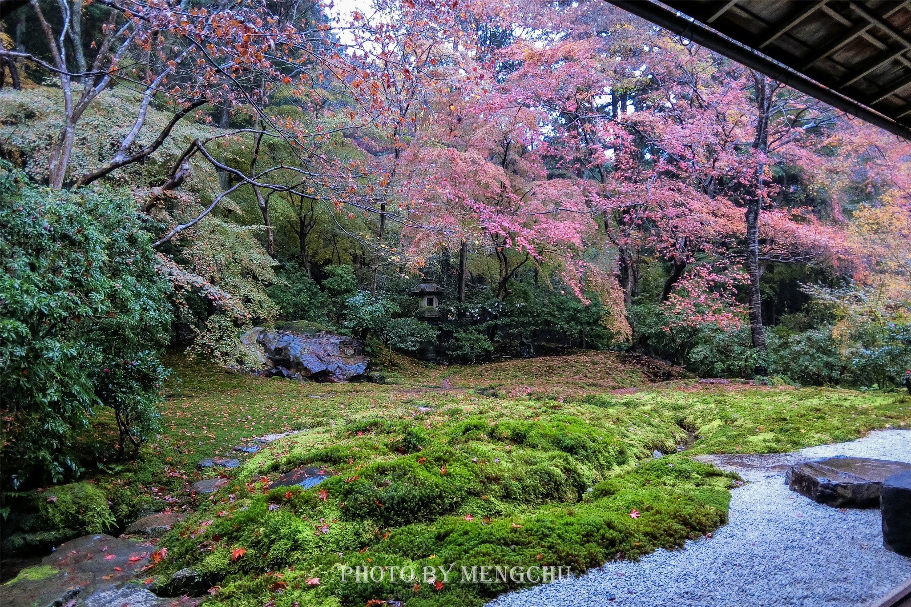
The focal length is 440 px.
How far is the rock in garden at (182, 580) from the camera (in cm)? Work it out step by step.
Edges: (163, 585), (210, 584)
True size ≈ 27.0 cm
Size in the image = √((210 - 163)² + (585 - 584)²) = 47 px
Distance = focal length · true size / size in the image = 440 · 27.0 / 47 = 252.8 cm
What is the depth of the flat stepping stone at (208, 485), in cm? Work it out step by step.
Edges: (191, 486), (228, 482)
True size ≈ 35.9 cm
Size in the image = √((228 - 191)² + (486 - 482)²) = 37 px
Distance = focal length · true size / size in the image = 440 · 35.9 / 37 = 426.9 cm
